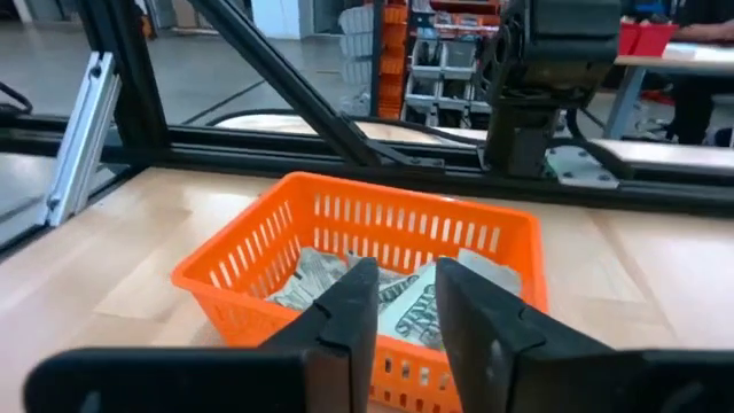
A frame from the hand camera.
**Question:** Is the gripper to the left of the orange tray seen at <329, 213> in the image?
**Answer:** nope

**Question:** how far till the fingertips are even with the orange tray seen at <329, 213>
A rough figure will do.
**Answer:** I'd say 5 inches.

